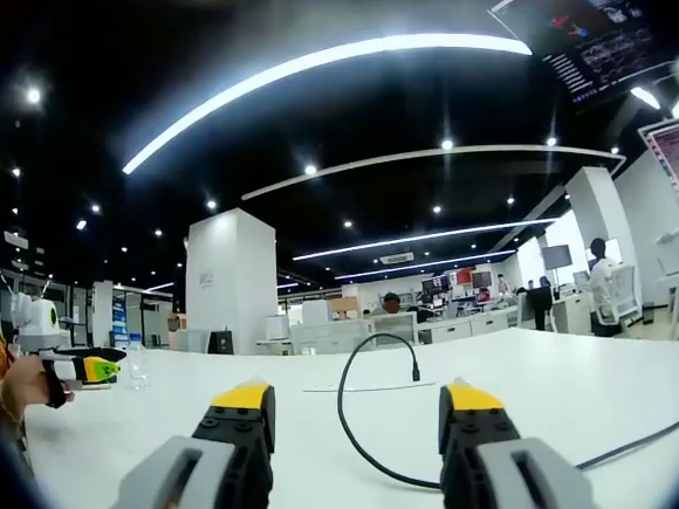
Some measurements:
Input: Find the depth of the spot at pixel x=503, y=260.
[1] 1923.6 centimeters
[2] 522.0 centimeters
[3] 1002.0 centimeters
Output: 2
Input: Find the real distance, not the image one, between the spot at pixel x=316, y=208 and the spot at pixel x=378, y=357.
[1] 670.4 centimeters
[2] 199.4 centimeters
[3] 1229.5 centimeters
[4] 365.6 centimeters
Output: 4
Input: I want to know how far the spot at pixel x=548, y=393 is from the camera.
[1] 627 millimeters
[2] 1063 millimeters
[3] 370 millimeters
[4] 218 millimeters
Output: 4
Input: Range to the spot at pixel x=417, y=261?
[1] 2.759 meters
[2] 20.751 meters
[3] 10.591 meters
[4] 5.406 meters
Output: 4
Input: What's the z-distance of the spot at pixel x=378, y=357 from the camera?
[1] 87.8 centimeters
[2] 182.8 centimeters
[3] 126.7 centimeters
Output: 1
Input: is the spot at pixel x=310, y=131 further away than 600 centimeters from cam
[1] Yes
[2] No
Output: 2
